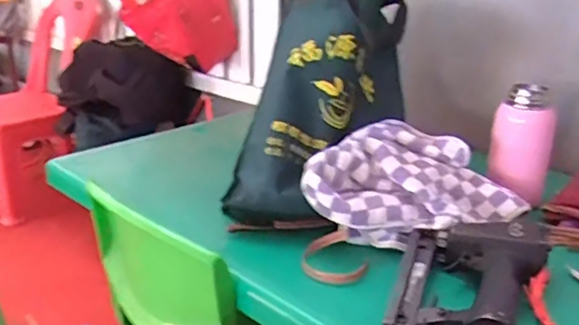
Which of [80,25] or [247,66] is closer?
[247,66]

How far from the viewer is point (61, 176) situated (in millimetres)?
942

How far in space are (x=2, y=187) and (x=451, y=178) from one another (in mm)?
1495

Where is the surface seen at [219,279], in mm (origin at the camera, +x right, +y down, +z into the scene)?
(-76, 128, 608)

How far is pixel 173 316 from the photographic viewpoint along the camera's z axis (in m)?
0.70

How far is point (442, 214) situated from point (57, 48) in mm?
1802

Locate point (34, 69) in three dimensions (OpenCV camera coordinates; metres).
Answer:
(-1.004, -0.366, 2.186)

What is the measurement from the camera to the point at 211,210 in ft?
2.68

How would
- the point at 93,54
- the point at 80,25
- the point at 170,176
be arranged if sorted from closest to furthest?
the point at 170,176 → the point at 93,54 → the point at 80,25

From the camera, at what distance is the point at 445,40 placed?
3.089 feet

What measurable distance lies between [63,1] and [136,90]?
0.69 metres

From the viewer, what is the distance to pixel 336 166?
2.215ft

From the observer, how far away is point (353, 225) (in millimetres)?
663

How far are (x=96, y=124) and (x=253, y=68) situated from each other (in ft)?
1.46

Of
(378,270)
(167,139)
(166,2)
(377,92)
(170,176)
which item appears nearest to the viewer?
(378,270)

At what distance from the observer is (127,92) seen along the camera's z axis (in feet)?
5.00

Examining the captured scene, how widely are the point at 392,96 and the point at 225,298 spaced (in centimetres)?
39.2

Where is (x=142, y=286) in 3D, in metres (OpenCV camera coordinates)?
(-0.197, 0.166, 0.741)

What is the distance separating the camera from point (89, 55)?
154.3 cm

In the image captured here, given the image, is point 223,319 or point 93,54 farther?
point 93,54

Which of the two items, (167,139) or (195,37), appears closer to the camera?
(167,139)

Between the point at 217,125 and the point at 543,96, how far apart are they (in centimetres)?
64.3

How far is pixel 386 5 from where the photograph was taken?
2.773 feet
